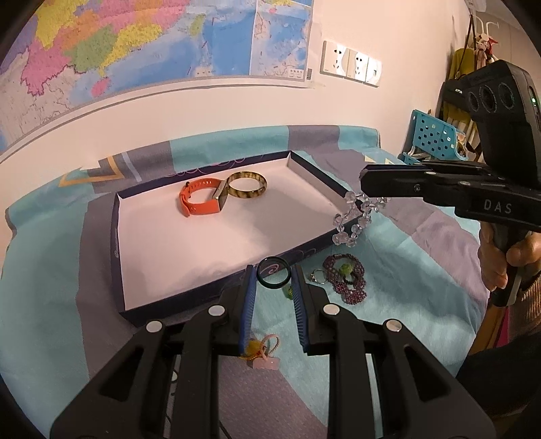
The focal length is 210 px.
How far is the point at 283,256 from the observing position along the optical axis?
191mm

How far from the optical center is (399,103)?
597mm

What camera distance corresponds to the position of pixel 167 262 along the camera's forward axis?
0.202 metres

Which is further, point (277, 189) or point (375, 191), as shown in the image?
point (277, 189)

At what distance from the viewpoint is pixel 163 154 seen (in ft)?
1.100

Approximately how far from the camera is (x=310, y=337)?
0.217ft

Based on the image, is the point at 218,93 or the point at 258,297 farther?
the point at 218,93

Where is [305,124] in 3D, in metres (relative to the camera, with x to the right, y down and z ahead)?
(0.084, -0.236, 0.473)

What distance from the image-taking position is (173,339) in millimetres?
63

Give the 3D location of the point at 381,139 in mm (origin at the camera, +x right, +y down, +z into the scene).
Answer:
(416, -304, 669)

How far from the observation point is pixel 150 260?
7.89 inches

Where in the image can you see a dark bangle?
(273, 277)

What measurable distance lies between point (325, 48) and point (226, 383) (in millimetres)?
599

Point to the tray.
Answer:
[117, 236]

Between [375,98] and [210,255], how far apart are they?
66.2cm

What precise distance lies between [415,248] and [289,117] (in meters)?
0.380

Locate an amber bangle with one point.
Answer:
(246, 185)

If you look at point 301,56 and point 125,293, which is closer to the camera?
point 125,293

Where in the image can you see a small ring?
(316, 277)

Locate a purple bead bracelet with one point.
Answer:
(347, 282)

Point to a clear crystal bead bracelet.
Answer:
(355, 216)

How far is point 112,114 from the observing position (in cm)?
25.0

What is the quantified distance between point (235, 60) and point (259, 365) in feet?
1.478
